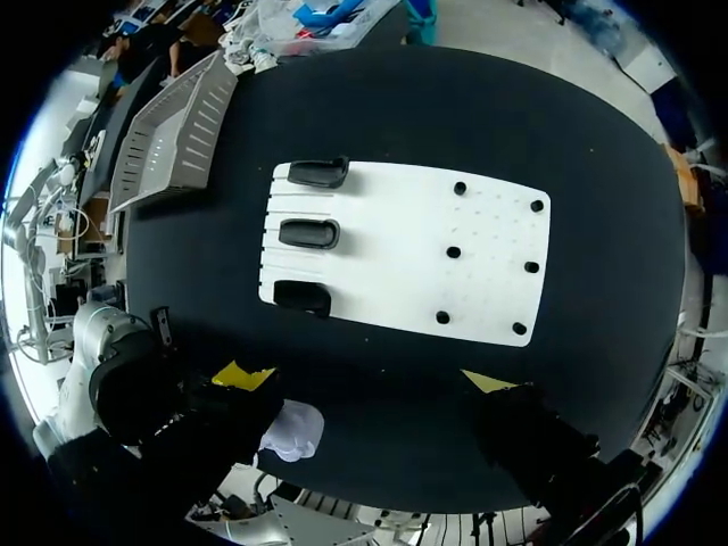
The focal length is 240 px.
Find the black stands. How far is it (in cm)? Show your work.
Position in the image: (309, 233)
Endpoints: (308, 247), (309, 219)
Size in the image = √((309 − 308)² + (247 − 219)²) = 28 px
Actual size ≈ 2.6 cm
Depth = focal length × actual size ÷ size in the image = 240 × 2.6 ÷ 28 = 22.3 cm
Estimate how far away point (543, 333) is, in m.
0.203
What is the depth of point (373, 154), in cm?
22.1
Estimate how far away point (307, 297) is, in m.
0.214
